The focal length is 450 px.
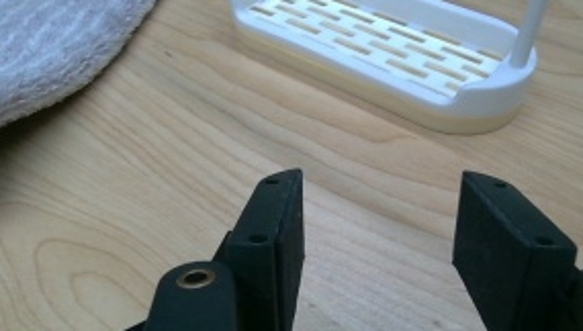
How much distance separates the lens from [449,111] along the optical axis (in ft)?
0.613

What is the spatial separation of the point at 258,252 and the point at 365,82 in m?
0.152

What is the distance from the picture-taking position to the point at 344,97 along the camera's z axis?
0.716 ft

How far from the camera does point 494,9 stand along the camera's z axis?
27.2cm

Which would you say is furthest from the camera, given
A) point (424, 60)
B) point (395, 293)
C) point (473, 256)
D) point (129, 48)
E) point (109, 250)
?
point (129, 48)

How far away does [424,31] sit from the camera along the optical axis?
0.233 metres

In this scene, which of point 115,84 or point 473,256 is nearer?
point 473,256

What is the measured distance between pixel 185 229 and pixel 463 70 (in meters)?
0.145

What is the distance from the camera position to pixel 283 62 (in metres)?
0.240

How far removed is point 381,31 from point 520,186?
4.40 inches

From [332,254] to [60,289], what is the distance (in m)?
0.093

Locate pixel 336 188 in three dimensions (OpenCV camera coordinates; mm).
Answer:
(18, 10, 178)

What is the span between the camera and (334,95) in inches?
8.68

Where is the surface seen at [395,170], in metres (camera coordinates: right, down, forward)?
(0.044, 0.002, 0.183)

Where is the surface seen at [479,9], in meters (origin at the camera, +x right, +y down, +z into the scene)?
(0.118, -0.099, 0.273)

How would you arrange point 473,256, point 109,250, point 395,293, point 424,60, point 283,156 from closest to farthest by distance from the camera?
point 473,256
point 395,293
point 109,250
point 283,156
point 424,60

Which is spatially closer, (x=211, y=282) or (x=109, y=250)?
(x=211, y=282)

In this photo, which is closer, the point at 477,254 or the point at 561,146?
the point at 477,254

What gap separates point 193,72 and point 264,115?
53 mm

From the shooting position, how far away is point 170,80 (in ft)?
0.780

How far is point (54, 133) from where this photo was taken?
0.215 m

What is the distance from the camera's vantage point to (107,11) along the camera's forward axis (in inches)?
10.80

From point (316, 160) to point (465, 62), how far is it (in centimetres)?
9.1
